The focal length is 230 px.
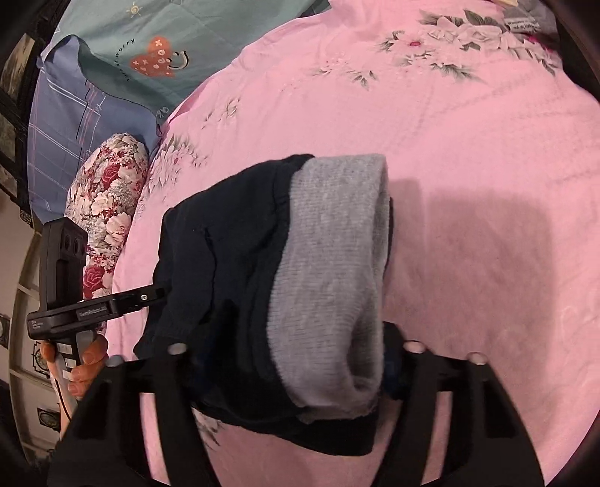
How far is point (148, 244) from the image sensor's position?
0.352 metres

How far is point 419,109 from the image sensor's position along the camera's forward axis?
0.152 meters

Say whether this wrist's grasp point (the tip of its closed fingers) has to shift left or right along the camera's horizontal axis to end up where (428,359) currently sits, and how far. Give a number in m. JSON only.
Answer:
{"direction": "right", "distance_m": 0.047}

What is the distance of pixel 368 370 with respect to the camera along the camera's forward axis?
0.072 m

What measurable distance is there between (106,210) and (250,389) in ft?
1.955

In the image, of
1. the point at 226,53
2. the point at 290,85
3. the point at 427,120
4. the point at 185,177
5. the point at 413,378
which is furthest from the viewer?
the point at 226,53

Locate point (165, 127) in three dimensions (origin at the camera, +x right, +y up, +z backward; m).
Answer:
(-0.360, 0.319, -0.498)

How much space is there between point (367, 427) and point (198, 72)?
71.1 centimetres

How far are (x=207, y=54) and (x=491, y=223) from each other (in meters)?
0.631

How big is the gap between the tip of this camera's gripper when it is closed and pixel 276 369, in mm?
55

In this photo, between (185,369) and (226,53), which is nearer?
(185,369)

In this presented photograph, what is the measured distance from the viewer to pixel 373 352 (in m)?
0.074

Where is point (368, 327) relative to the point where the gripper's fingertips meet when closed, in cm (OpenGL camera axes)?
(2.4, 0.7, 5.3)

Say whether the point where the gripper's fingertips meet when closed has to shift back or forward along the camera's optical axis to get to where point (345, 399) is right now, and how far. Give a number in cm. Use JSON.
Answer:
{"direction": "back", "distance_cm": 6.1}

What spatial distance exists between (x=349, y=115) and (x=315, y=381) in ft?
0.711

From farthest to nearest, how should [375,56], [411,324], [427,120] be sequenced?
[375,56] → [427,120] → [411,324]

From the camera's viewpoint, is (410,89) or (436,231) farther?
(410,89)

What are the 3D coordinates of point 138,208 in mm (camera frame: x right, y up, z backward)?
(-383, 87, -460)

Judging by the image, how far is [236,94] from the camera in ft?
1.143

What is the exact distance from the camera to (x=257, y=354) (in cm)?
8.1

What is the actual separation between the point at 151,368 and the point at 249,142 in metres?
0.276

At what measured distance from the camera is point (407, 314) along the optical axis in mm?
106

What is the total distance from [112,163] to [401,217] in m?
0.674

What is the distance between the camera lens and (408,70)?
17.4cm

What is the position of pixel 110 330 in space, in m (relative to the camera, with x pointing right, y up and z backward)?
(-0.403, -0.188, -0.353)

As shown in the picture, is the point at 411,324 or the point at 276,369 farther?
the point at 411,324

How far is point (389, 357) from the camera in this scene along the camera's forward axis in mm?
73
